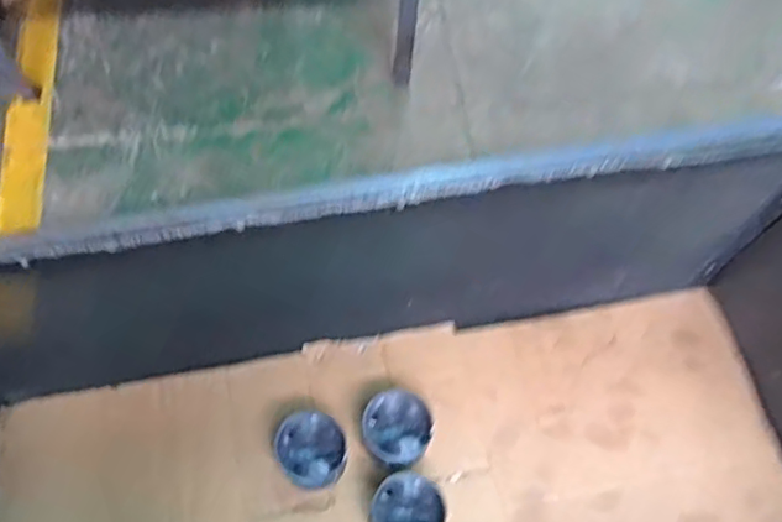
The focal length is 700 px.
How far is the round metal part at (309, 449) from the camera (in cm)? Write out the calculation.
Opposite edges: (309, 408), (309, 491)
Real size ≈ 10.6 cm
Apparent size = 491 - 408 = 83 px
Distance = focal length * real size / apparent size = 700 * 10.6 / 83 = 89.4 cm
